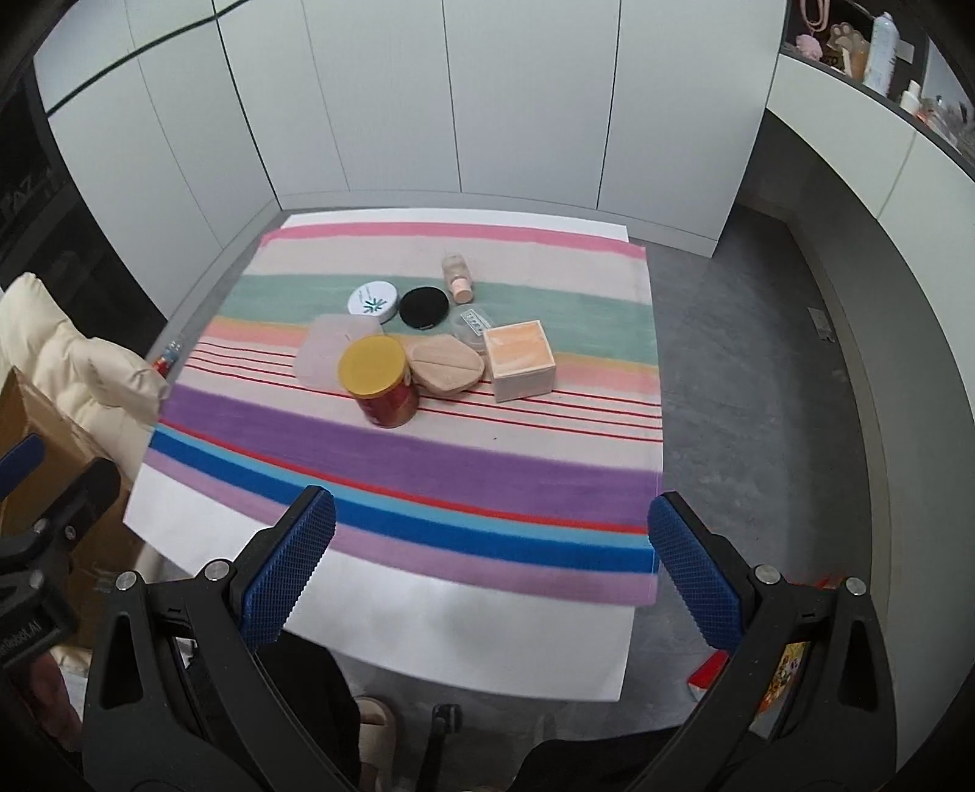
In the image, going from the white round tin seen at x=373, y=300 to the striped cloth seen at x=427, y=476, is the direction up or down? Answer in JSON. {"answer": "down"}
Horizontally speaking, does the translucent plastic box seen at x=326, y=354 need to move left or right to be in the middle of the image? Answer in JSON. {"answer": "right"}
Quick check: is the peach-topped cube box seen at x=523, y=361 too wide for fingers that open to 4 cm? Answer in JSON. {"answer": true}
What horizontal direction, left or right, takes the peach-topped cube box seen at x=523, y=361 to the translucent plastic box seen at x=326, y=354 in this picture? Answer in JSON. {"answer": "left"}
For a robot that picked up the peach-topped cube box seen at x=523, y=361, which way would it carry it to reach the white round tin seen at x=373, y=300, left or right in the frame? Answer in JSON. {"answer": "left"}
